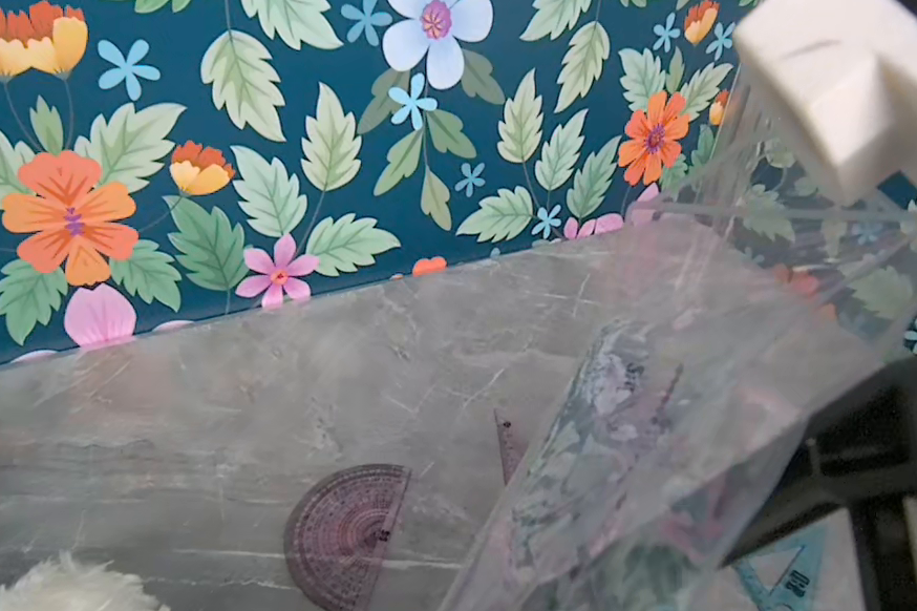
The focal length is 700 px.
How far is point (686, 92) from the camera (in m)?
0.68
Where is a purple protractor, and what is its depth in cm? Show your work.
Location: (345, 515)
Edge pixels: (315, 603), (360, 466)
Span in pixels = √((360 − 315)² + (603 − 466)²) = 144 px
Real span ≈ 8.3 cm
Depth = focal length × real span / span in pixels = 700 × 8.3 / 144 = 40.3 cm
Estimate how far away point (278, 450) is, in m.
0.43
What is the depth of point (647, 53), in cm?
62.7
